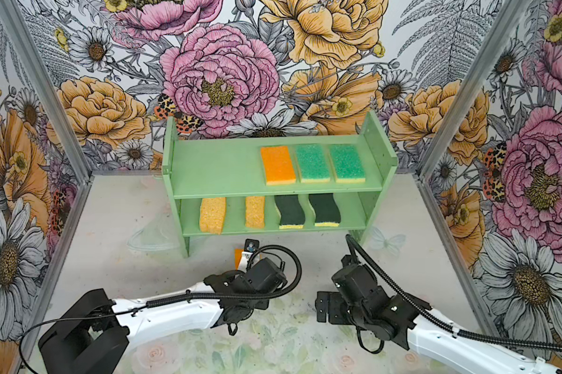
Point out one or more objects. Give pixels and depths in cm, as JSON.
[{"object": "orange scrub sponge top", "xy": [279, 169], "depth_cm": 84.2}]
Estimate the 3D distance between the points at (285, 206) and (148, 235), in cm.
43.0
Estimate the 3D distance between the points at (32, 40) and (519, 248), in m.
1.336
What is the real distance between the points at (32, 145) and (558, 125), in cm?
126.8
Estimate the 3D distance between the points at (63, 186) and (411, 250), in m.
1.098
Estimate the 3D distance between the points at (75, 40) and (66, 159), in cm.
39.7
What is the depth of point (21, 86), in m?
0.933
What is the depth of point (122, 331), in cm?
44.8
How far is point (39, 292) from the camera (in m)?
1.002
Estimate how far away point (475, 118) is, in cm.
102.4
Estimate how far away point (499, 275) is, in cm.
93.3
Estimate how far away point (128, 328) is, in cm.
45.9
